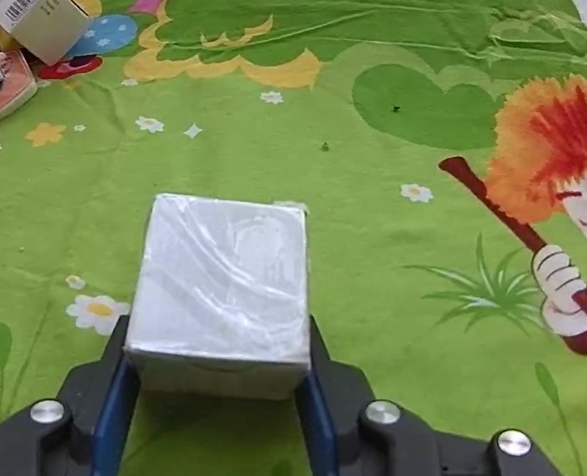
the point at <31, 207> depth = 6.2 in
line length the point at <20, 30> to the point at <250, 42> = 5.0 in
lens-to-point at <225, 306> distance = 3.7 in
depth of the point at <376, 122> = 7.7 in
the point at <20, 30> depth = 7.6 in
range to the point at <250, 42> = 8.8 in
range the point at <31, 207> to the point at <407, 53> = 7.5 in
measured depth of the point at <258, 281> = 3.9 in
